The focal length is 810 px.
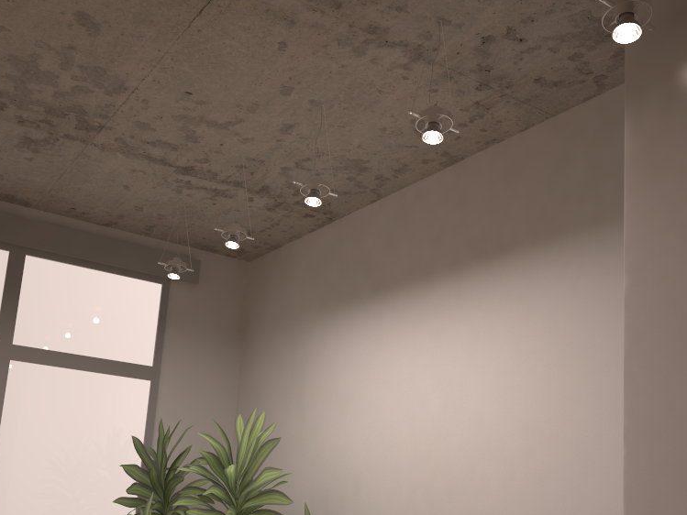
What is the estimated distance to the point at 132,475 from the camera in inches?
189

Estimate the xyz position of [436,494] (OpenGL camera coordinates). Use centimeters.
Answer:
(44, -112, -375)

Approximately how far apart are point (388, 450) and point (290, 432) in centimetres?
108

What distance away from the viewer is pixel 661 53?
2334mm

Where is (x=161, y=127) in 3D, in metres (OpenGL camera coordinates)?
(-0.89, 0.63, -4.09)

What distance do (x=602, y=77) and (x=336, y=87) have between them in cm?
110

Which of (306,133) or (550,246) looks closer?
(550,246)

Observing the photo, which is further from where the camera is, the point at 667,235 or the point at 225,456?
the point at 225,456

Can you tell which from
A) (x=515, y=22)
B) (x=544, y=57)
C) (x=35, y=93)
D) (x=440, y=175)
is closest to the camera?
(x=515, y=22)

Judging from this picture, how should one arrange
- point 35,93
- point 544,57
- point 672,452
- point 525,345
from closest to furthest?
point 672,452 → point 544,57 → point 525,345 → point 35,93

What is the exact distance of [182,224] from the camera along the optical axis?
5450 mm

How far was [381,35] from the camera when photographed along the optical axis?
10.5 feet

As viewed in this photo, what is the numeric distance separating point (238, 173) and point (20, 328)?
1816 millimetres

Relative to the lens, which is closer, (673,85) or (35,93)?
(673,85)

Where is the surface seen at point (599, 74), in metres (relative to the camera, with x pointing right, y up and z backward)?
(1.03, 0.73, -3.35)

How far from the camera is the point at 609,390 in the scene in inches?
120

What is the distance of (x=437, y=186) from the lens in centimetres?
432

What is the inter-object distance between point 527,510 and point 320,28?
2.08 metres

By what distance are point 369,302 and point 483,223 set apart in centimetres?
97

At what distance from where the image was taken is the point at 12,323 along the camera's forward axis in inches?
201

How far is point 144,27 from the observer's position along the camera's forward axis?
3.27m

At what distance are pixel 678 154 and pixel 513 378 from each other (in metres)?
1.54

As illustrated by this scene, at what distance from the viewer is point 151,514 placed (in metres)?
4.76
